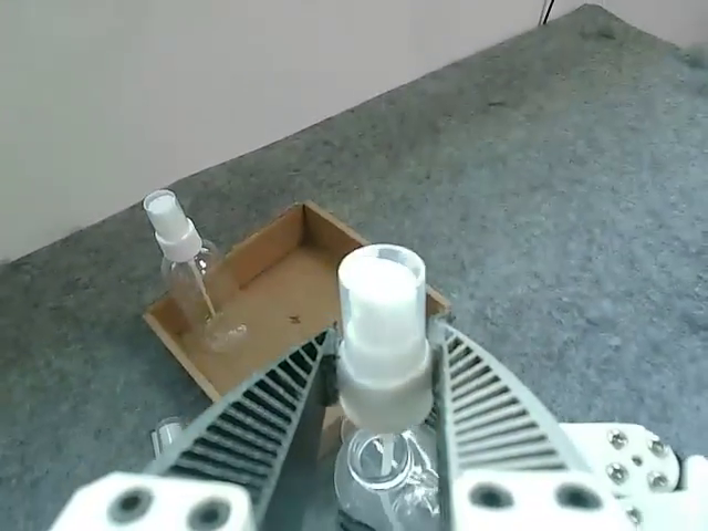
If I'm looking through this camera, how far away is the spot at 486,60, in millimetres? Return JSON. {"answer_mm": 594}
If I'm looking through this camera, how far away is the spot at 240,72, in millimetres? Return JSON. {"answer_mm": 456}
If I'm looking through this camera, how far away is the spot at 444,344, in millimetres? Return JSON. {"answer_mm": 117}
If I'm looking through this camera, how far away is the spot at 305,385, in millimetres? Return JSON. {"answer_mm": 115}
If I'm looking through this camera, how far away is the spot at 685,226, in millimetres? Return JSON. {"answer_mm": 410}
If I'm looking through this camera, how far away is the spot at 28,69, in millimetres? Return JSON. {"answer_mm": 363}
